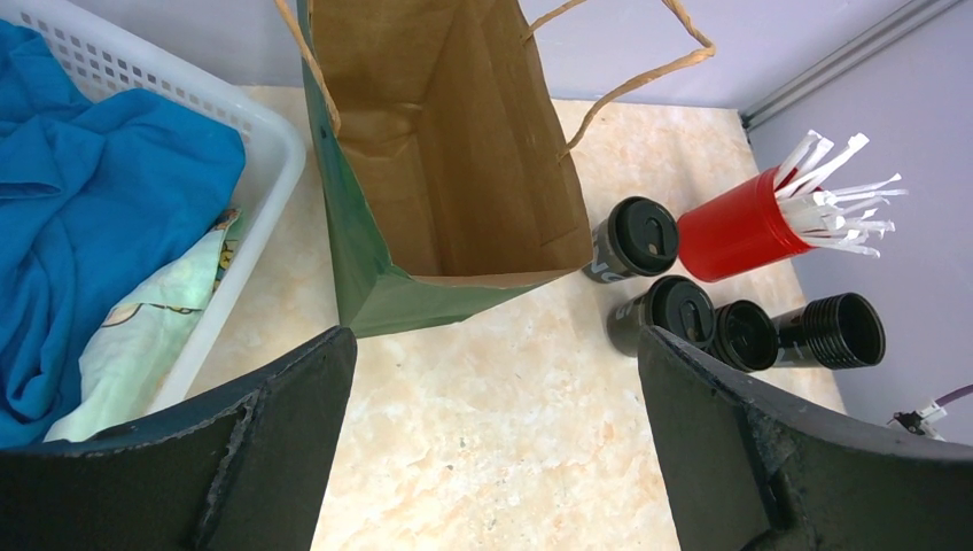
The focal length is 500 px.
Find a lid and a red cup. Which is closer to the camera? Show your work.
Lid: pixel (680, 304), depth ≈ 51.2 cm
Red cup: pixel (738, 235), depth ≈ 60.2 cm
Depths: 51.2 < 60.2
Answer: lid
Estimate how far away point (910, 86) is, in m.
0.68
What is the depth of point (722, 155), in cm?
78.6
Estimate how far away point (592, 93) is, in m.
0.69
